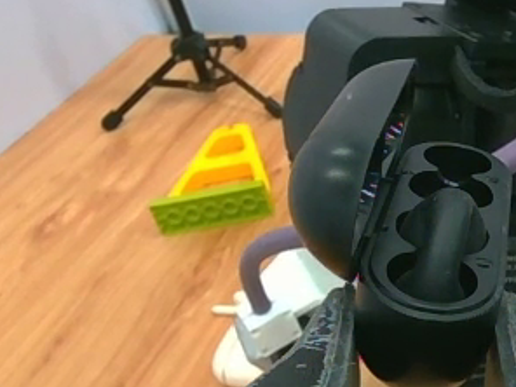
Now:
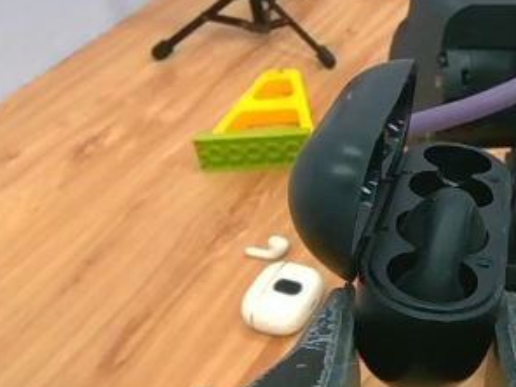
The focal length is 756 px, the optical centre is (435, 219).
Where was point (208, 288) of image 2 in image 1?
[178, 352]
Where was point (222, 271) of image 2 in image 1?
[190, 332]
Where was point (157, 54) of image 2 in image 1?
[107, 125]
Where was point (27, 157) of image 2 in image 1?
out of view
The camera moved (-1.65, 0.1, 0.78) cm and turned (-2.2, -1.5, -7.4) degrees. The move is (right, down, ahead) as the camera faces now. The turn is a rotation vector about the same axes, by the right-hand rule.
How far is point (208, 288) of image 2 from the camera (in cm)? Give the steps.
Same point in image 1: (178, 352)
Lens distortion: small
Corrected for the turn = (178, 352) rotated by (2.2, 1.5, 7.4) degrees = (188, 289)
Disparity in x = 188 - 208 = -20 px
Pixels from centre = 188 - 435 = -247 px
Depth = (focal length * move right - pixels from centre * move ahead) / disparity = (756 * (-1.65) - (-247) * 0.78) / (-20) = (-1247.4 - (-192.66)) / (-20) = -1054.74 / (-20) = 52.7 cm
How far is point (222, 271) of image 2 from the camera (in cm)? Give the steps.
Same point in image 1: (190, 332)
Lens distortion: small
Corrected for the turn = (190, 332) rotated by (2.2, 1.5, 7.4) degrees = (202, 271)
Disparity in x = 202 - 222 = -20 px
Pixels from centre = 202 - 435 = -233 px
Depth = (focal length * move right - pixels from centre * move ahead) / disparity = (756 * (-1.65) - (-233) * 0.78) / (-20) = (-1247.4 - (-181.74)) / (-20) = -1065.66 / (-20) = 53.3 cm
